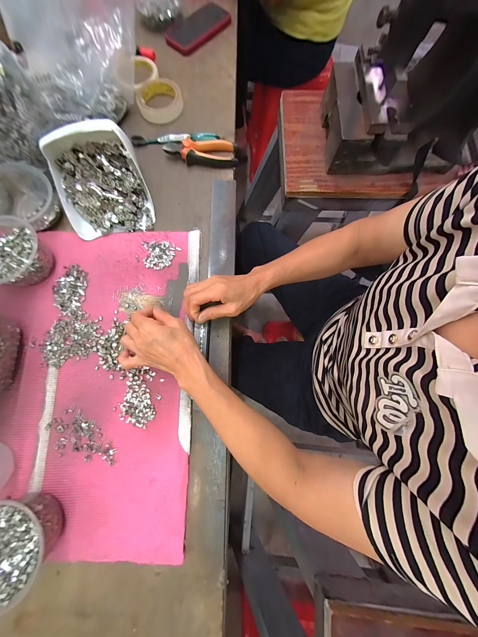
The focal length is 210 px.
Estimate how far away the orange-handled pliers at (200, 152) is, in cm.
44.8
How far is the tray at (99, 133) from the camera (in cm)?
38.8
